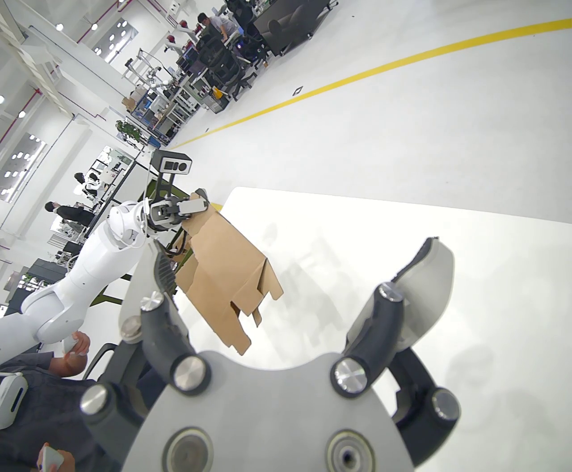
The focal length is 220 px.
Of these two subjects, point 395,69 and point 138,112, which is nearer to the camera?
point 395,69

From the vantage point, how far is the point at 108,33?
4879mm

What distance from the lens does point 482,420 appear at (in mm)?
203

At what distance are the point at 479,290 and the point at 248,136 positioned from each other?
285.9 cm

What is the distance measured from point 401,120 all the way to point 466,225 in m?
1.30

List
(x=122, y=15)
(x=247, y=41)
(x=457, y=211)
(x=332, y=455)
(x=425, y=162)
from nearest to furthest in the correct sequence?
(x=332, y=455) → (x=457, y=211) → (x=425, y=162) → (x=247, y=41) → (x=122, y=15)

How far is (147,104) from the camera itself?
4893 mm

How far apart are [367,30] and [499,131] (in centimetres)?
221.4

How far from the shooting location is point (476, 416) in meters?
0.21

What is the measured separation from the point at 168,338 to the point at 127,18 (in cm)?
829.8

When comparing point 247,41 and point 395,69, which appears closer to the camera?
point 395,69

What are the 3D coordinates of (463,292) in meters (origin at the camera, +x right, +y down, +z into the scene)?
(0.248, 0.088, 0.272)

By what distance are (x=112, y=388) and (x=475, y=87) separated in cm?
171.3

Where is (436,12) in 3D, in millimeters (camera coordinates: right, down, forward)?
(1344, -1855, 1604)

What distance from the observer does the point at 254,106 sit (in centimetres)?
308.1

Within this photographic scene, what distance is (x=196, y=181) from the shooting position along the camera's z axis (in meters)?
3.11

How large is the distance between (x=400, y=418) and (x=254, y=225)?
1.981 feet

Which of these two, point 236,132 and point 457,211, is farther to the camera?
point 236,132

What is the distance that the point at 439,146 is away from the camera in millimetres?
1050

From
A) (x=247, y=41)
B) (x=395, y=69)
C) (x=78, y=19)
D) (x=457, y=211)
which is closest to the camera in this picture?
(x=457, y=211)

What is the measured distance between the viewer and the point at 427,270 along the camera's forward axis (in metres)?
0.08

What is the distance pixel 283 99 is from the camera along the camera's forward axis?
8.524ft

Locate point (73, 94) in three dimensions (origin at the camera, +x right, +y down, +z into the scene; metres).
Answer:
(-5.224, -3.365, 4.894)
